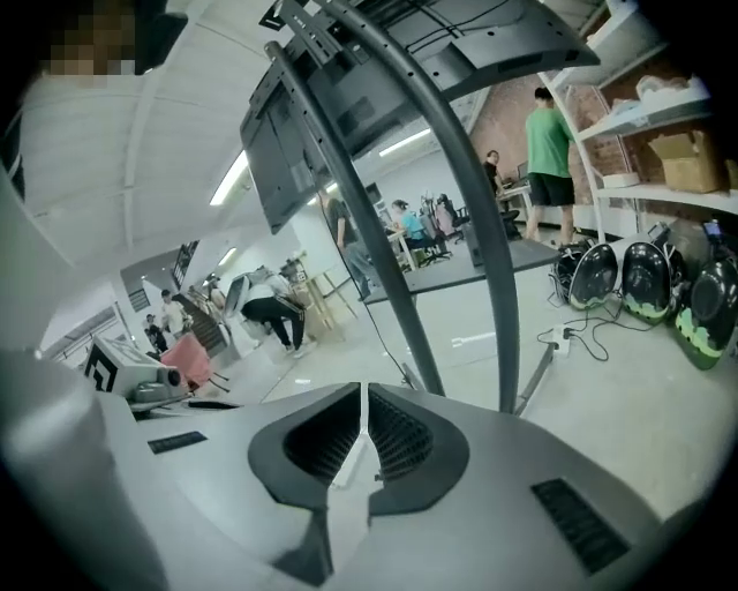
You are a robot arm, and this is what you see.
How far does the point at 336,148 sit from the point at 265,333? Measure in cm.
406 cm.
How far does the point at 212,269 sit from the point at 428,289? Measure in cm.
547 cm.
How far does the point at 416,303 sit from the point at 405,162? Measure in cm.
362 cm.
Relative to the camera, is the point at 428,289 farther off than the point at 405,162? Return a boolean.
False
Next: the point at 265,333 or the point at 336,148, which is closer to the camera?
The point at 336,148.
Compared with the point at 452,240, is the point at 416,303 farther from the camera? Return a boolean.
False
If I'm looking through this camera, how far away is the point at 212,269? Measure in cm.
377 cm.
